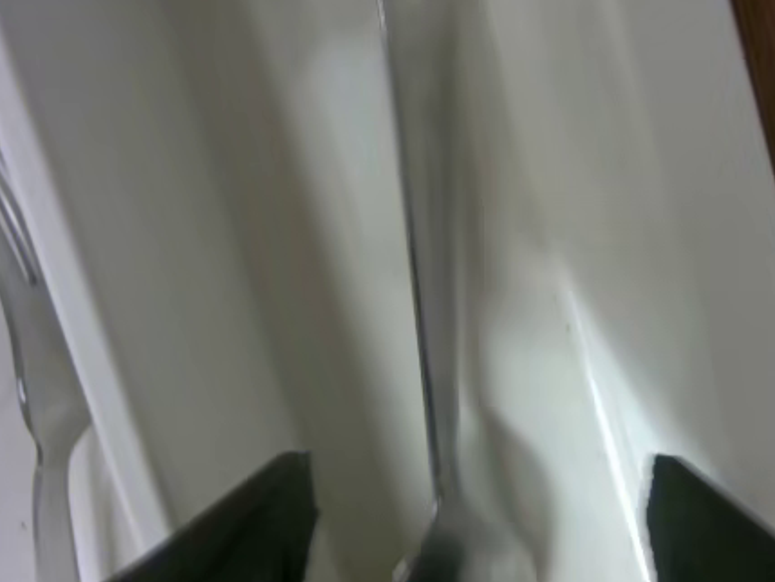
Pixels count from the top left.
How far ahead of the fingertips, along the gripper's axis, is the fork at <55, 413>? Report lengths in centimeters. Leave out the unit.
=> 3.6
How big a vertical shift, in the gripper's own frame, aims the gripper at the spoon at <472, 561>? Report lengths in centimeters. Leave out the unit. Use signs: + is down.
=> 5.1
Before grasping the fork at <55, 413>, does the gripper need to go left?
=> yep
